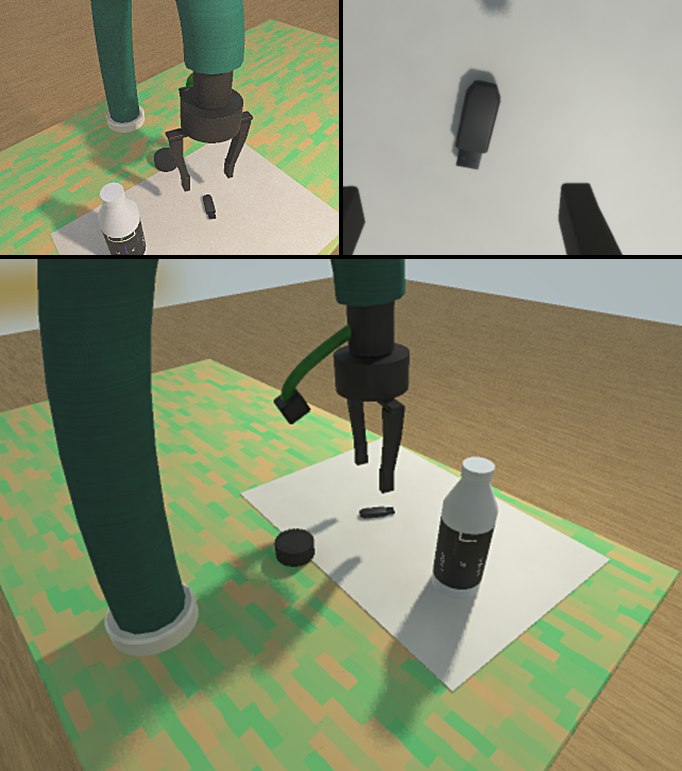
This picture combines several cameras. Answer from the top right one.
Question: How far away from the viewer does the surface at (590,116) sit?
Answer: The camera is 19.0 centimeters from the surface at (590,116).

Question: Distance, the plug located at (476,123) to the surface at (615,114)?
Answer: About 6.9 centimeters.

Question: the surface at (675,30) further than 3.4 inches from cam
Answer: yep

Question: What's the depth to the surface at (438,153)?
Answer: I'd estimate 19.9 centimeters.

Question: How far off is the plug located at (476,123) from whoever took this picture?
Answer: Somewhere near 18.1 centimeters.

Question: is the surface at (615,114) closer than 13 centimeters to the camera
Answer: nope

